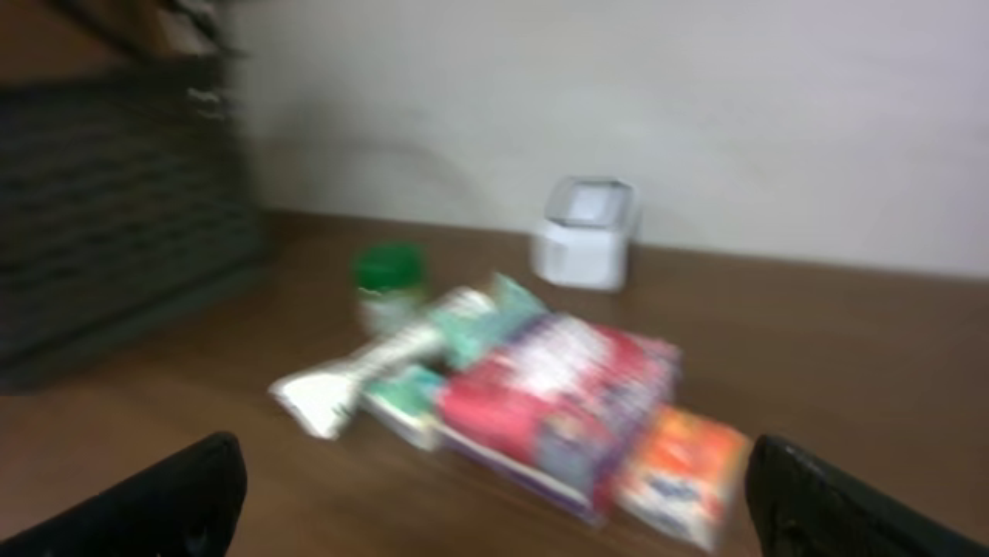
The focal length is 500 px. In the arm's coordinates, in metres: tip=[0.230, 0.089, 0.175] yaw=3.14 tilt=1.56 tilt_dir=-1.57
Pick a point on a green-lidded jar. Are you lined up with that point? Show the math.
Green-lidded jar: pixel (390, 273)
Going straight down, the gripper lands: below the picture
Error right in the picture ~ -0.108 m
Error up in the picture ~ 0.345 m
Picture right, in the arm's axes = (cos(yaw), sin(yaw)) = (cos(3.14), sin(3.14)) = (-1.000, 0.002)
Picture up, in the arm's axes = (-sin(yaw), cos(yaw)) = (-0.002, -1.000)
Move = error right * picture right + error up * picture up = -0.108 * (-1.000, 0.002) + 0.345 * (-0.002, -1.000) = (0.107, -0.345) m
Target = tip + move = (0.230, 0.089) + (0.107, -0.345) = (0.337, -0.256) m
Distance to move = sqrt(0.107**2 + (-0.345)**2) = 0.361 m
Lined up (within 0.02 m)? 0.361 >= 0.02, so no
